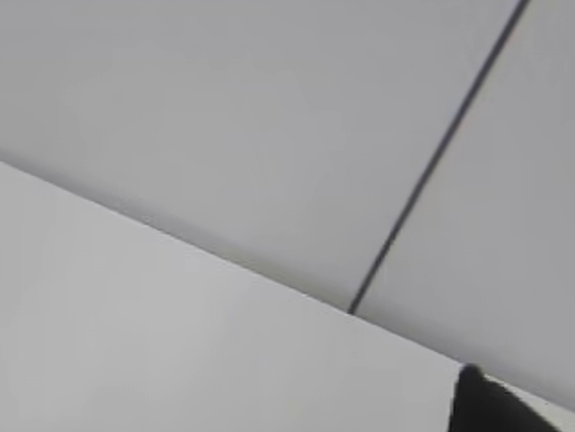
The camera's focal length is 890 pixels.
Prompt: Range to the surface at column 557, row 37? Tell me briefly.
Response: Estimated at 35.4 centimeters.

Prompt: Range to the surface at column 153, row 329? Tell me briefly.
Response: Estimated at 43.9 centimeters.

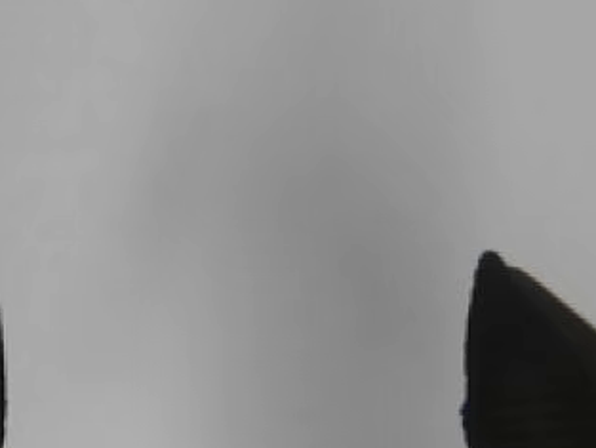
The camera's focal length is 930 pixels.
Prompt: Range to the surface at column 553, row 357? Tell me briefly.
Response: Estimated at 9.9 centimeters.

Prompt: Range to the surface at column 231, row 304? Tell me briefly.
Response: Estimated at 40.7 centimeters.

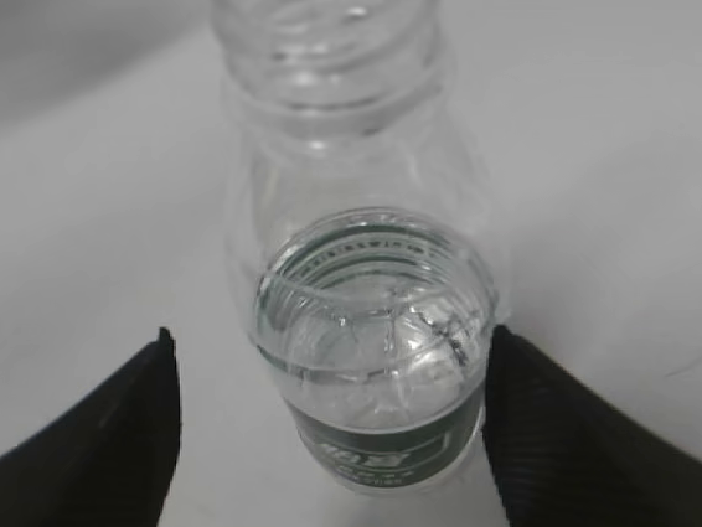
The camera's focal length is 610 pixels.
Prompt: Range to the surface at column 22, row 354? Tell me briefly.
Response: Estimated at 24.8 centimeters.

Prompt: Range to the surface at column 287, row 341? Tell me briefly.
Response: Estimated at 14.2 centimeters.

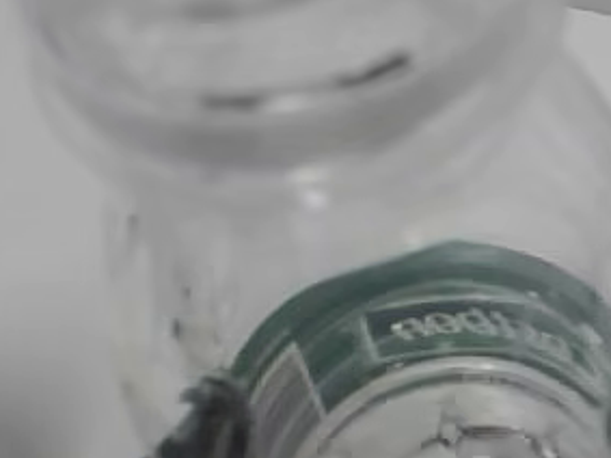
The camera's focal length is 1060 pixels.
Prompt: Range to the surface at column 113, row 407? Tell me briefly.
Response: Estimated at 35.5 centimeters.

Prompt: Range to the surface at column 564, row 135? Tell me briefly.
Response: Estimated at 37.5 centimeters.

